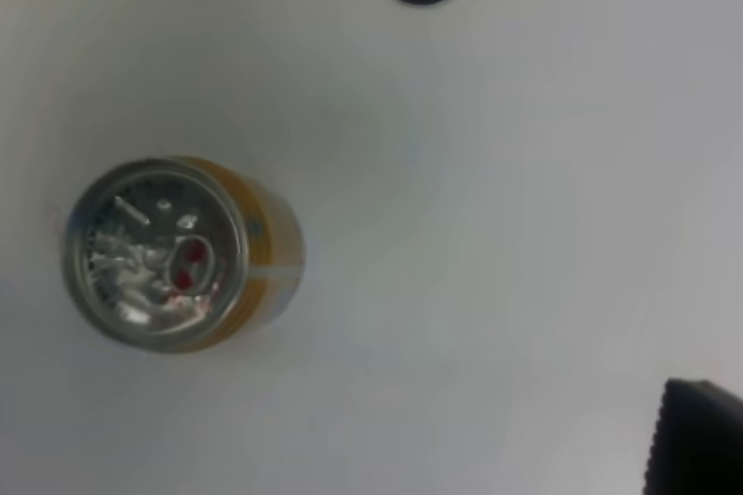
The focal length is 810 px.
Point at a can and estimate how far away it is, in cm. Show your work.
Pixel: (184, 252)
Edge pixels: (183, 156), (183, 351)
Size in the image = 351 − 156 = 195 px
Real size ≈ 5.9 cm
Depth = focal length × real size / size in the image = 810 × 5.9 / 195 = 24.5 cm
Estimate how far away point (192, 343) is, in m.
0.246
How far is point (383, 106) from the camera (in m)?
0.331
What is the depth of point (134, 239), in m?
0.249
